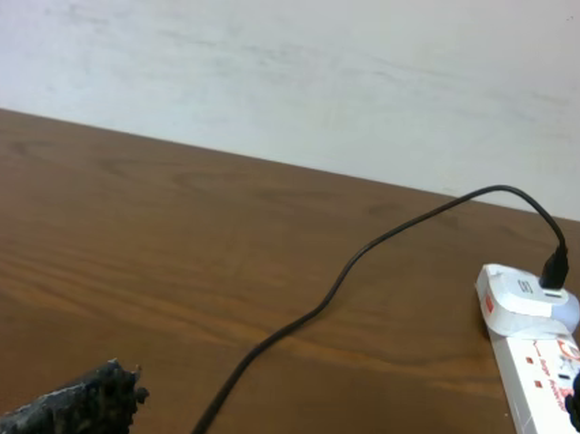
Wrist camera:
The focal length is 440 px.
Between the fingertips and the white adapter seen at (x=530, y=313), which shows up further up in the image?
the white adapter seen at (x=530, y=313)
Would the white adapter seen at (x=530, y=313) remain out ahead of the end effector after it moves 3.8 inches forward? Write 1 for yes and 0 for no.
1
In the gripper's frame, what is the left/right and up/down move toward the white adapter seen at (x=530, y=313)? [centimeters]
right: 13.8, down: 11.3
